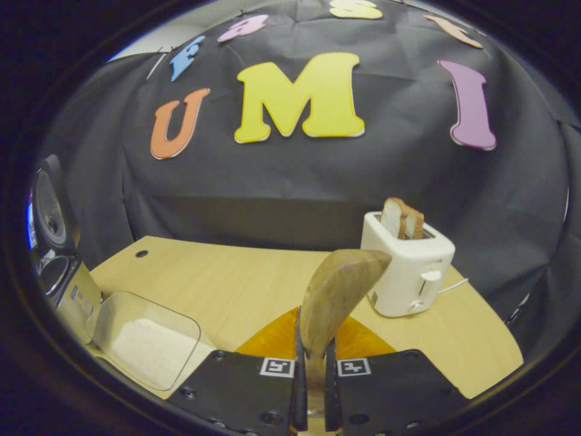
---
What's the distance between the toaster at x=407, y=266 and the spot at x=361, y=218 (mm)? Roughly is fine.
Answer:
252 millimeters
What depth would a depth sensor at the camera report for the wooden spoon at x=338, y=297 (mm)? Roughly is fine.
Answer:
81 millimeters
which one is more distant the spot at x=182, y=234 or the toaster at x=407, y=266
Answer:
the spot at x=182, y=234
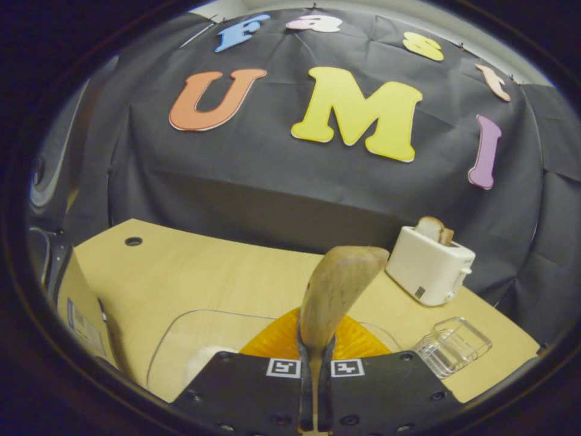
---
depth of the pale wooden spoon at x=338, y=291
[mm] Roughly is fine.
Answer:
81 millimeters
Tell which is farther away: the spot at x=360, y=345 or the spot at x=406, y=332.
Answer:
the spot at x=406, y=332
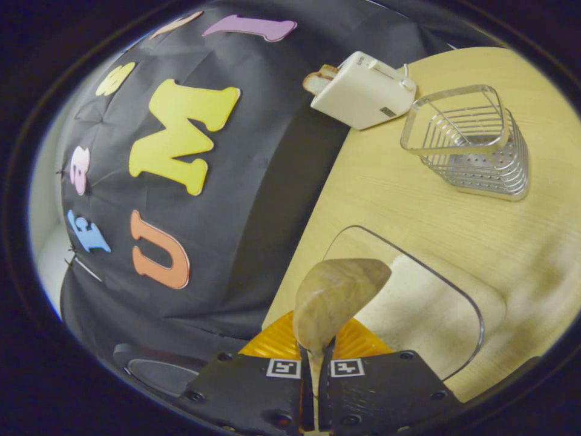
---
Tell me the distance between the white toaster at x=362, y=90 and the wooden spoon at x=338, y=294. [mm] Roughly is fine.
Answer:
398 millimeters
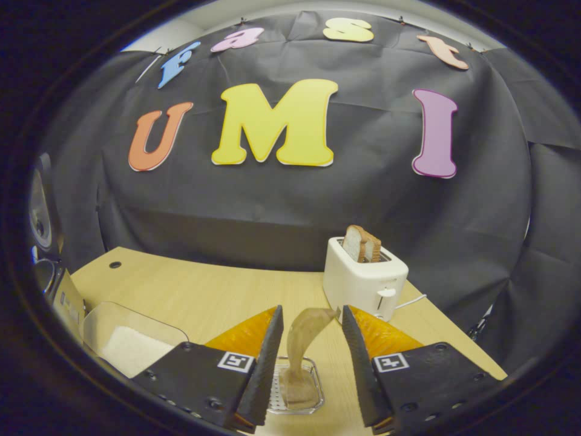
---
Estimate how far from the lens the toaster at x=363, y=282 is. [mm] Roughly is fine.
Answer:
301 millimeters
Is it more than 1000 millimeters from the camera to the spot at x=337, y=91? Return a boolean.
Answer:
false
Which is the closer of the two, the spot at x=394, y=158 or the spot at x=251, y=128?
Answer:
the spot at x=394, y=158
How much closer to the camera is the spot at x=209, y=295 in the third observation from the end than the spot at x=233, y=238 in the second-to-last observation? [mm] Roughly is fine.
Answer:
334 millimeters
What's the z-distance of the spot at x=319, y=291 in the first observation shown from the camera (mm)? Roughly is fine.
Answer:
83 millimeters
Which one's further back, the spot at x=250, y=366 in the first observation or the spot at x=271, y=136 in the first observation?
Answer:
the spot at x=271, y=136 in the first observation
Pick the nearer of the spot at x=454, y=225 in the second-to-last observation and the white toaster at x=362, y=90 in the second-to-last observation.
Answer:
the spot at x=454, y=225 in the second-to-last observation
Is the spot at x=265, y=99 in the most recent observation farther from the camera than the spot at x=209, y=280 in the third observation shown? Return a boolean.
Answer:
false
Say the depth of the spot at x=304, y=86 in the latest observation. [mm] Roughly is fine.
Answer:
470 millimeters
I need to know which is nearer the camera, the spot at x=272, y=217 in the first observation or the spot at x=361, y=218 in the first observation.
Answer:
the spot at x=361, y=218 in the first observation
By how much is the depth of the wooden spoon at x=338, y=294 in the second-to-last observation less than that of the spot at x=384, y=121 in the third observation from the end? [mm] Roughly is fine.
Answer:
396 millimeters
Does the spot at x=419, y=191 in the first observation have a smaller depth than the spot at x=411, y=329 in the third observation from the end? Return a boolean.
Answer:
false
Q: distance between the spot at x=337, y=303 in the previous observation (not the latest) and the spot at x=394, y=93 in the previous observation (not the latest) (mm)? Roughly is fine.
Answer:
420 millimeters
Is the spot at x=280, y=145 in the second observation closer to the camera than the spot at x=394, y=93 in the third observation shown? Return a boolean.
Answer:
false
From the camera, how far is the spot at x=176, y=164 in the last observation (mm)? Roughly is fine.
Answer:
584 millimeters
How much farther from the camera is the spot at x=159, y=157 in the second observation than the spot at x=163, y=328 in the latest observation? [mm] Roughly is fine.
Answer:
306 millimeters
